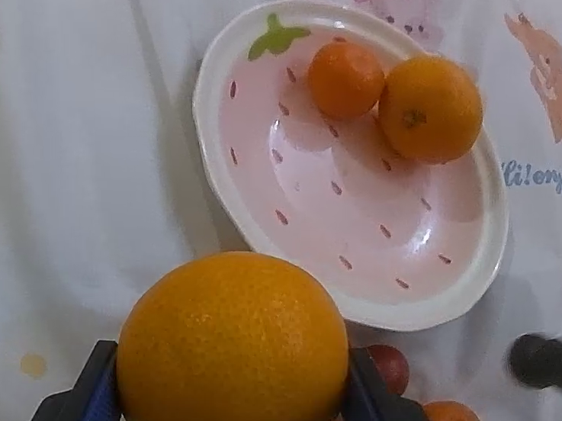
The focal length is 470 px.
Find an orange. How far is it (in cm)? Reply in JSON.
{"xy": [234, 347], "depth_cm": 9.3}
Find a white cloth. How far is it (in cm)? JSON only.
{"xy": [1, 178], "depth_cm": 16.9}
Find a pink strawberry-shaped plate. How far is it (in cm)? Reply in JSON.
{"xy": [403, 240], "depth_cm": 25.0}
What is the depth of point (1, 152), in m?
0.170
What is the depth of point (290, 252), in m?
0.220
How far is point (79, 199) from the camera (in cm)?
18.4
